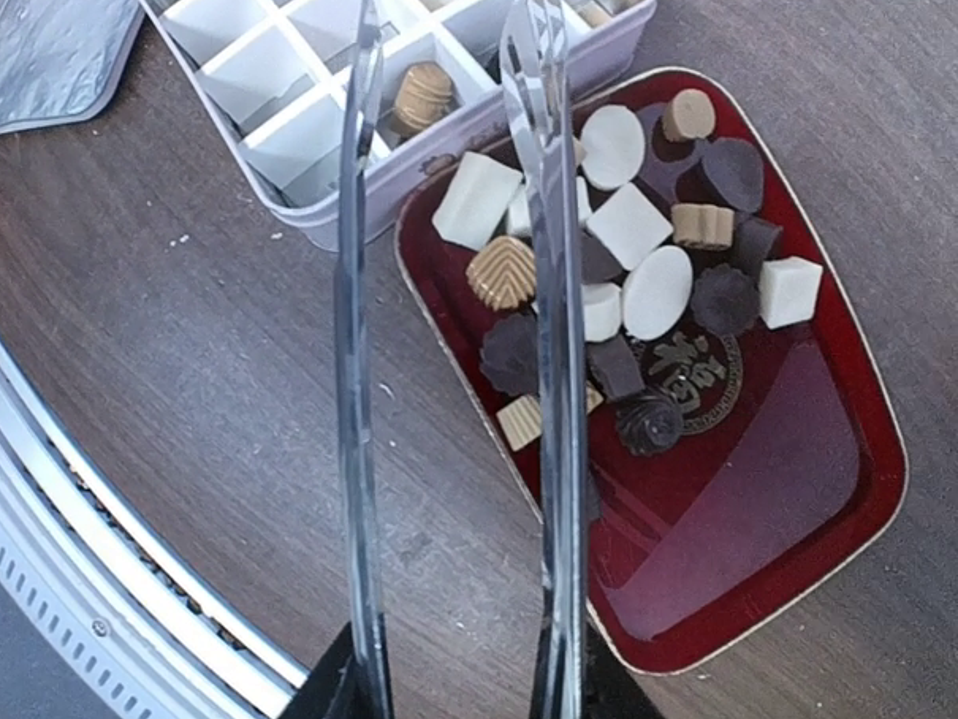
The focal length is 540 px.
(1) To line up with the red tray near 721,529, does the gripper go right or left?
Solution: Right
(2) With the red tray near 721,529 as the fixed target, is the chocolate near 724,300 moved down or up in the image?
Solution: Down
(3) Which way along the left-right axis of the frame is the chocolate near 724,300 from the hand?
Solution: Right
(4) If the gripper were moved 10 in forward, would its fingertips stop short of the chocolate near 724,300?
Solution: No
